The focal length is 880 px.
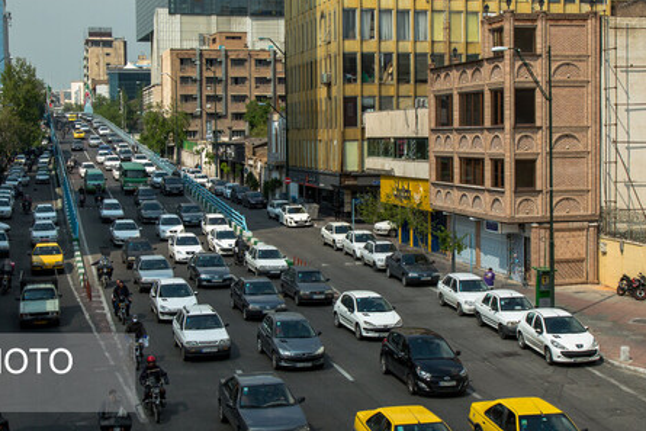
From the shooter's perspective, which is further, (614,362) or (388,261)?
(388,261)

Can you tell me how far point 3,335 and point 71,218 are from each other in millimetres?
25362

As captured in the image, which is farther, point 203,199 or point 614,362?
point 203,199

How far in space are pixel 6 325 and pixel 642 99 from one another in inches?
1140

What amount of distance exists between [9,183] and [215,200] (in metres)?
23.0

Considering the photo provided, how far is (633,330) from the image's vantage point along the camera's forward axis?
31009mm

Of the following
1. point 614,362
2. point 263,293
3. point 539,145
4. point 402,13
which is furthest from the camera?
point 402,13

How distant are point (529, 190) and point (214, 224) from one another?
19535 millimetres

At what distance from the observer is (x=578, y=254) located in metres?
40.1

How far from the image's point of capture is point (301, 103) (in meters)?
74.6

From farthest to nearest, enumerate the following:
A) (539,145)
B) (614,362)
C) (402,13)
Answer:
(402,13)
(539,145)
(614,362)

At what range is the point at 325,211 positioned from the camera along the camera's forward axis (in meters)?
69.4

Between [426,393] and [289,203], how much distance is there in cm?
4064

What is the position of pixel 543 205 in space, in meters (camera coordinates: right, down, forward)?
(9.68, -0.46, 39.39)

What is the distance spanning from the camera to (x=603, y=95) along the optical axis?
40.1 meters

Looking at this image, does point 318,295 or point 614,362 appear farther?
point 318,295

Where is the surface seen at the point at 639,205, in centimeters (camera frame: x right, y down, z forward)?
(1441, -47, 4111)

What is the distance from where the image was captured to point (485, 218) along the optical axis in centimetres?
4148

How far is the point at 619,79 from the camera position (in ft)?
132

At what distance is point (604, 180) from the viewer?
40.4 meters

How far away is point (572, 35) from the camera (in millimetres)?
39504

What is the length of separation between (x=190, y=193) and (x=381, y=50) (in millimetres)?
22437

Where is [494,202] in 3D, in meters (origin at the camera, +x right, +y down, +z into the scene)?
(7.81, -0.60, 40.85)
